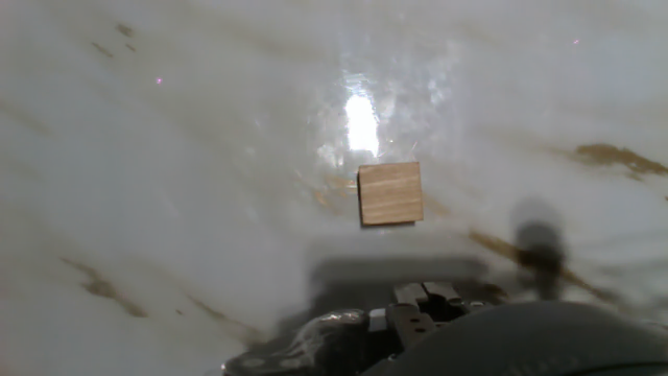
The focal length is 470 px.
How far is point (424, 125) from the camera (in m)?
0.262
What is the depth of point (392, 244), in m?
0.262
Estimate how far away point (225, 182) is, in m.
0.264
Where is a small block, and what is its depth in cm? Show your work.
Position in the image: (390, 187)
Endpoints: (361, 196), (421, 191)
Size in pixels = √((421 − 361)² + (196 − 191)²) = 60 px
Physical size ≈ 3.0 cm
Distance from the camera = focal length × physical size / size in pixels = 470 × 3.0 / 60 = 23.5 cm
